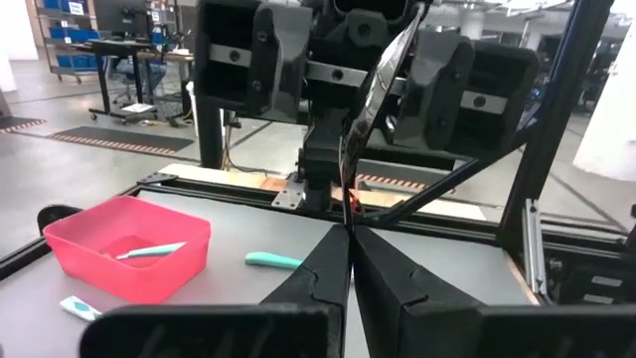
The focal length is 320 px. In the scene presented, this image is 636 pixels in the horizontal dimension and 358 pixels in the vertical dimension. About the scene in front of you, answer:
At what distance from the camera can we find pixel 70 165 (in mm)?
2912

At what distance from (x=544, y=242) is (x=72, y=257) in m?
0.770

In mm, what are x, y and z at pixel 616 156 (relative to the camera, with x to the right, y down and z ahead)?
(3224, -277, 3471)

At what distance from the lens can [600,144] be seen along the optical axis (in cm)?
353.4

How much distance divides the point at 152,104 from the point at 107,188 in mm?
2456

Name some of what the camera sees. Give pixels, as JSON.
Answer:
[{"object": "black spoon", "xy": [375, 88]}]

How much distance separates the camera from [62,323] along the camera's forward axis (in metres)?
0.366

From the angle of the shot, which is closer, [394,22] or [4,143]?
[394,22]

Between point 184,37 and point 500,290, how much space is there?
17.537 ft

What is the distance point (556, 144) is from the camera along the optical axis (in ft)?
1.686

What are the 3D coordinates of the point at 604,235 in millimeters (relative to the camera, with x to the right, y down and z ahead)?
(588, 110, 659)

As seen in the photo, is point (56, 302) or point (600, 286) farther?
point (600, 286)

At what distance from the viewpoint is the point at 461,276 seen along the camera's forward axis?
1.638 ft

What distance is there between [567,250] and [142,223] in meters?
0.740

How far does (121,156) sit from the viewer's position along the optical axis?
3.195m

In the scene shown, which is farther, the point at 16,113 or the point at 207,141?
the point at 16,113

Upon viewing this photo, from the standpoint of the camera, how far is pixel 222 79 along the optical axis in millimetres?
181

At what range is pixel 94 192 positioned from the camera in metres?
2.498
